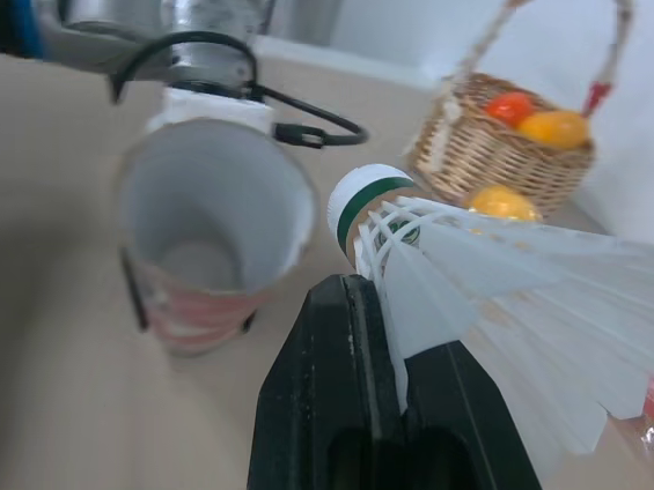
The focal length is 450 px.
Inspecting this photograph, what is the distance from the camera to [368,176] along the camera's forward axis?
0.399 feet

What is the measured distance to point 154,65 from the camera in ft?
0.86

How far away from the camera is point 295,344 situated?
0.07 m

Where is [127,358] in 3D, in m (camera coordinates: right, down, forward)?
(-0.109, 0.062, 0.246)

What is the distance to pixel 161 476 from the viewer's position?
0.21 meters

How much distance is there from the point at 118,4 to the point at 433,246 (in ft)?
0.81

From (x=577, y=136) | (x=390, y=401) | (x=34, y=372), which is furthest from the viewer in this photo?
(x=577, y=136)

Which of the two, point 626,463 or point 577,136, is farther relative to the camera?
point 577,136

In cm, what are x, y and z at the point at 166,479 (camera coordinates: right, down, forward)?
(-7.4, 10.8, 20.5)

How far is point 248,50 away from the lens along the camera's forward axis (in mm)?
270

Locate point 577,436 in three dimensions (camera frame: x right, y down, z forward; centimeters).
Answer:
(5.6, 4.3, 10.0)

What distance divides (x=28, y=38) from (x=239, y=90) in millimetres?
119

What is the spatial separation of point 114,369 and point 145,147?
0.452ft

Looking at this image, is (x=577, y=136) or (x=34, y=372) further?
(x=577, y=136)

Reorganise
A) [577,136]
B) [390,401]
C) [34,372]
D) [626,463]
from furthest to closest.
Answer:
[577,136]
[626,463]
[34,372]
[390,401]

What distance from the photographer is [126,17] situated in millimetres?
252

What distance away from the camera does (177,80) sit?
0.26 metres

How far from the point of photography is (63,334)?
0.25 meters

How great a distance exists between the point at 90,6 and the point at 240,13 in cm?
8.1

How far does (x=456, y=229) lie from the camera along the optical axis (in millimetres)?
91

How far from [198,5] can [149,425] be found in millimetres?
230

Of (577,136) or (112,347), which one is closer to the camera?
(112,347)

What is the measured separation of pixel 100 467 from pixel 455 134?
0.43 metres
